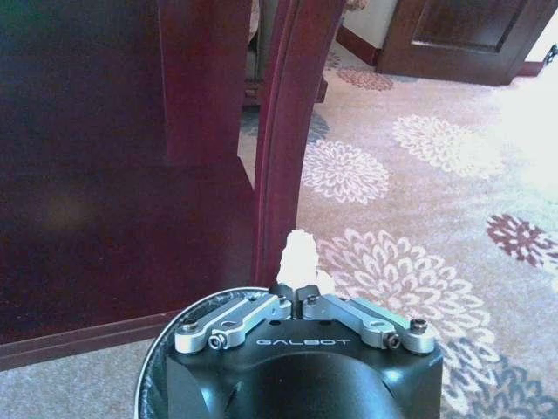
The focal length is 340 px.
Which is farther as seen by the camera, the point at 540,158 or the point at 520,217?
the point at 540,158

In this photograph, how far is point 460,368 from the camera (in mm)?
663

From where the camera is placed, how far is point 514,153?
138.1cm

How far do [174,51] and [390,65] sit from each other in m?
1.474

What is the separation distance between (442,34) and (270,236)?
1728 millimetres

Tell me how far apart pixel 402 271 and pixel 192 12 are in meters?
0.729

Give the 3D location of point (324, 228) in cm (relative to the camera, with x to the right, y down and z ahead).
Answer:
(13.0, 4.4, 90.1)

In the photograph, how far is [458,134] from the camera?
55.95 inches

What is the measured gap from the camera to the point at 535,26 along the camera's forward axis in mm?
1763

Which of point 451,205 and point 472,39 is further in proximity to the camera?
point 472,39

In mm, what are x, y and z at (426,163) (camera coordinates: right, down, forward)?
(542, -172, 1218)

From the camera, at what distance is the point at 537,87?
6.827 feet

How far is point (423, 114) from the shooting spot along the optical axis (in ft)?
4.973

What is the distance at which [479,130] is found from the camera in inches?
58.69

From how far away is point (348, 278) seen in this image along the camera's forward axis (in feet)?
2.595

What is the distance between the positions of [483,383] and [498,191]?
2.425 feet

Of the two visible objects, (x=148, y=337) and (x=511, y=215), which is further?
(x=511, y=215)

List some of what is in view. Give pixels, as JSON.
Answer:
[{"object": "crumpled white scrap", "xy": [301, 255]}]
